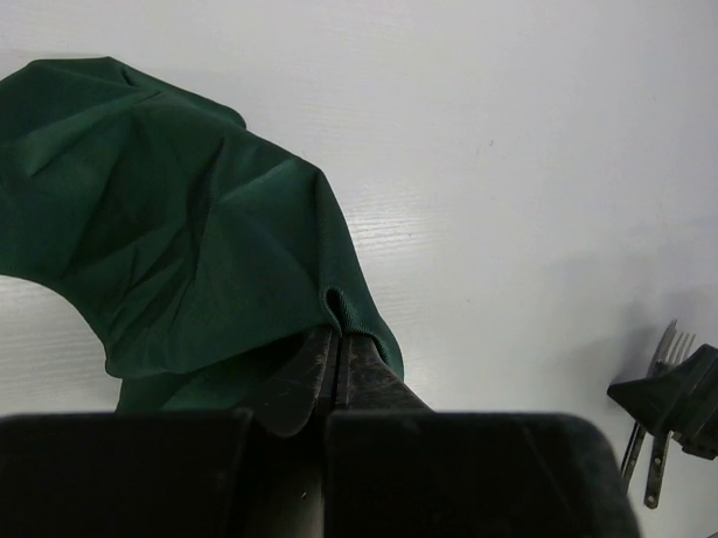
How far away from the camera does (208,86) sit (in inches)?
12.64

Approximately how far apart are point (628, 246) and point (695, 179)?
0.14 meters

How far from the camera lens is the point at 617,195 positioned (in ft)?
1.62

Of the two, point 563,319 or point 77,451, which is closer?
point 77,451

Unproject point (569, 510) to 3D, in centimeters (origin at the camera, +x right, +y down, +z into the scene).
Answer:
(1.4, 1.6, 2.9)

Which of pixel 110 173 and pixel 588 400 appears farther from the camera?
pixel 588 400

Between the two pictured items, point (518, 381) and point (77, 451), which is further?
point (518, 381)

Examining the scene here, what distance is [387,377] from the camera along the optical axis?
0.307ft

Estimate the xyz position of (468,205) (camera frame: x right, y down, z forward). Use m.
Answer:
(0.100, -0.057, 0.415)

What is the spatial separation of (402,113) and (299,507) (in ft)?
1.19

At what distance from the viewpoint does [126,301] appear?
289mm

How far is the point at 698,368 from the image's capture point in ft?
1.36

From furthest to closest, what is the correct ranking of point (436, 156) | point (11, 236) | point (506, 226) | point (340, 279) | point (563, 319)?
point (563, 319) > point (506, 226) > point (436, 156) > point (11, 236) > point (340, 279)

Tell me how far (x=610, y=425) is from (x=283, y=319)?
0.47 m

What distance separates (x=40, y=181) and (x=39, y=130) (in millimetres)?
29

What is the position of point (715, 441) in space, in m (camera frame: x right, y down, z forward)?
(0.329, 0.160, 0.412)

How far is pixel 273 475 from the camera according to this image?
49 millimetres

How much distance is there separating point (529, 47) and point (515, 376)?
1.044 feet

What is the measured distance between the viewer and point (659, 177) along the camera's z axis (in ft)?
1.71

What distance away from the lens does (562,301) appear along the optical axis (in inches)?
18.41

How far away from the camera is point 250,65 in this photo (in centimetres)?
33.2

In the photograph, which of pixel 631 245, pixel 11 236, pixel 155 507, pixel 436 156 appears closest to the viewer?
pixel 155 507

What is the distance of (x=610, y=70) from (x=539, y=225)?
191 millimetres
